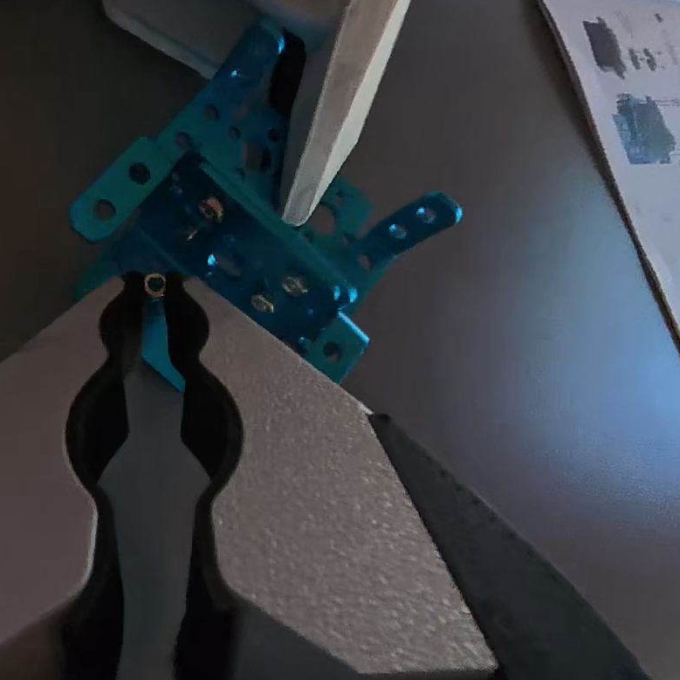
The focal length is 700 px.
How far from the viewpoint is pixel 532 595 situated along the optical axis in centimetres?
7.8

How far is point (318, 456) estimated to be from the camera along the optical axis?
0.299 feet

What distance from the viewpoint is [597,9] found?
350 millimetres

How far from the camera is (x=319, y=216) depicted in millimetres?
166

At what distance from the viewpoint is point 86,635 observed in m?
0.07

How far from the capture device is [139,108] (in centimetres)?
17.1
